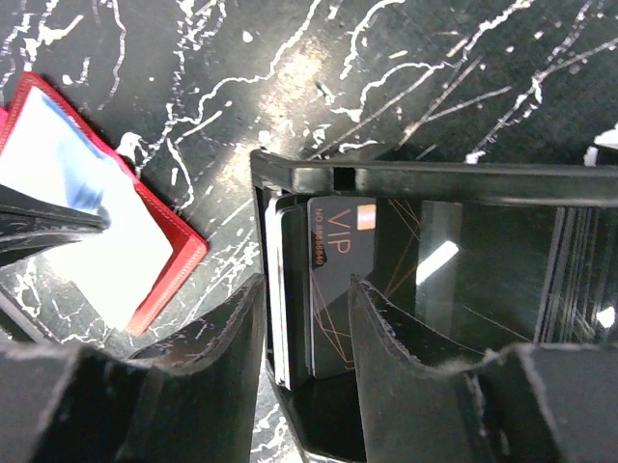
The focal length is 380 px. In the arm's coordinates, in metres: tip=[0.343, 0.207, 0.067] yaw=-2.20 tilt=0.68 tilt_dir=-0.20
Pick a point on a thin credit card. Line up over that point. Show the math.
Thin credit card: pixel (342, 222)
Where the gripper would land: (315, 276)
Error right in the picture ≈ 0.008 m
Error up in the picture ≈ 0.021 m
Picture right, in the arm's axes = (cos(yaw), sin(yaw)) = (cos(-2.20), sin(-2.20)) = (-0.589, -0.808)
Picture up, in the arm's axes = (-sin(yaw), cos(yaw)) = (0.808, -0.589)
Move = error right × picture right + error up × picture up = 0.008 × (-0.589, -0.808) + 0.021 × (0.808, -0.589) = (0.012, -0.019) m
New position = tip + move = (0.343, 0.207) + (0.012, -0.019) = (0.355, 0.188) m
Length of the move = √(0.012² + (-0.019)²) = 0.022 m
Lined up already (within 0.02 m)? 0.022 ≥ 0.02, so no
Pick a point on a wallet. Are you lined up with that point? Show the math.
Wallet: pixel (189, 248)
Where the gripper would land: (315, 276)
Error right in the picture ≈ -0.097 m
Error up in the picture ≈ -0.010 m (measured parallel to the ground, though from here the point appears above the landing spot)
Picture right, in the arm's axes = (cos(yaw), sin(yaw)) = (cos(-2.20), sin(-2.20)) = (-0.589, -0.808)
Picture up, in the arm's axes = (-sin(yaw), cos(yaw)) = (0.808, -0.589)
Move = error right × picture right + error up × picture up = -0.097 × (-0.589, -0.808) + (-0.010) × (0.808, -0.589) = (0.049, 0.084) m
New position = tip + move = (0.343, 0.207) + (0.049, 0.084) = (0.392, 0.291) m
Length of the move = √(0.049² + 0.084²) = 0.097 m
Lined up (within 0.02 m)? 0.097 ≥ 0.02, so no
